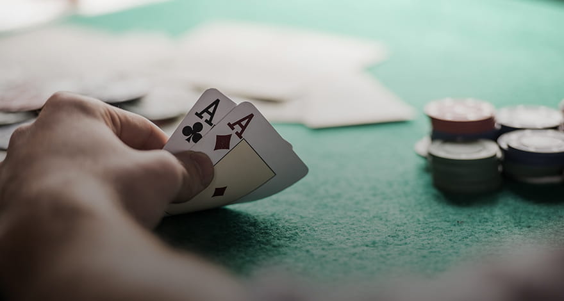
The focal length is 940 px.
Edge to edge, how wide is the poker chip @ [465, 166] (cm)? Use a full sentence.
In reality, the poker chip @ [465, 166] is 3.8 centimeters wide.

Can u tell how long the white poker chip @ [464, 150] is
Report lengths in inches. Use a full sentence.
The actual length of the white poker chip @ [464, 150] is close to 1.5 inches.

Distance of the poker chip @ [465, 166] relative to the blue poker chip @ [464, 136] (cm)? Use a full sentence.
The blue poker chip @ [464, 136] and the poker chip @ [465, 166] sit about 3.5 centimeters from each other.

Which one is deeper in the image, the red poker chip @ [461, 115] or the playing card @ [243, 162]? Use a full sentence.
Given the playing card @ [243, 162] and the red poker chip @ [461, 115], the farther one from the lens is the red poker chip.

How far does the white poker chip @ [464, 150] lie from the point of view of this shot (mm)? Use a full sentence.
From the viewpoint of this photo, the white poker chip @ [464, 150] is 509 millimeters away.

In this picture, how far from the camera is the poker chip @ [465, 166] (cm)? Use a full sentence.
The poker chip @ [465, 166] sits 49.6 centimeters from the camera.

